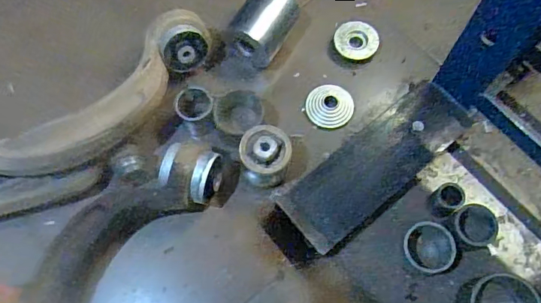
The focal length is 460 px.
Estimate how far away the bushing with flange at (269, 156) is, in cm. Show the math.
Endpoints: (265, 124), (265, 187)
True size ≈ 9.0 cm
Apparent size = 187 - 124 = 63 px
Distance from the camera = focal length * true size / apparent size = 460 * 9.0 / 63 = 65.7 cm
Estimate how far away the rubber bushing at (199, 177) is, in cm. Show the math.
Endpoints: (160, 163), (220, 183)
True size ≈ 8.8 cm
Apparent size = sqrt((220 - 160)^2 + (183 - 163)^2) = 63 px
Distance from the camera = focal length * true size / apparent size = 460 * 8.8 / 63 = 64.3 cm
